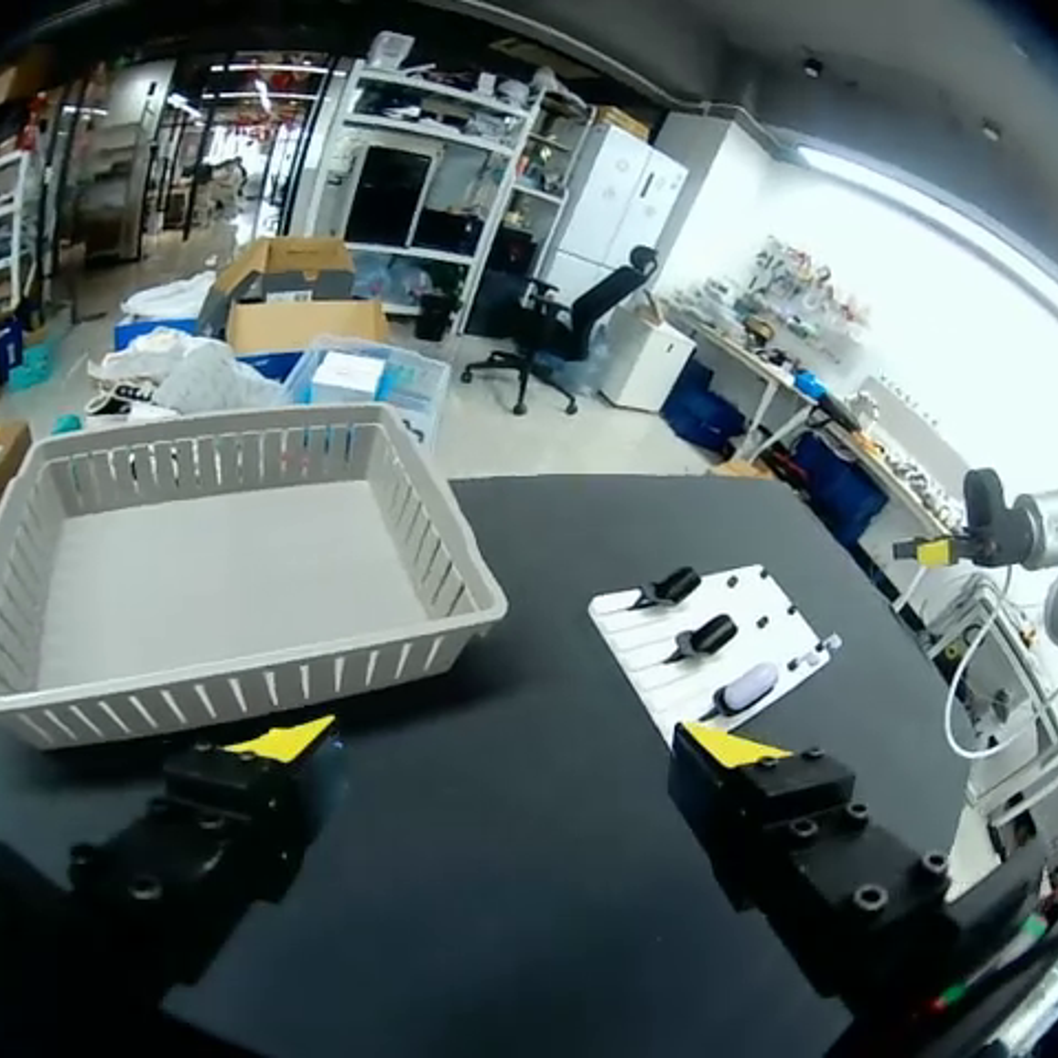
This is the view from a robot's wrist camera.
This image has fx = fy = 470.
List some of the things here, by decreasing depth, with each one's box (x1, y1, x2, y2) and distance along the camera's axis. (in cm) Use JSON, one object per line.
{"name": "white refrigerator", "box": [540, 123, 688, 304], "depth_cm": 250.7}
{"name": "black office chair", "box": [461, 247, 657, 414], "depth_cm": 220.9}
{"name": "cardboard box", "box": [198, 238, 355, 335], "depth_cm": 76.3}
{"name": "cardboard box", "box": [227, 300, 388, 355], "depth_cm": 75.3}
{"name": "white pegboard", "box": [589, 564, 833, 745], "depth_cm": 46.0}

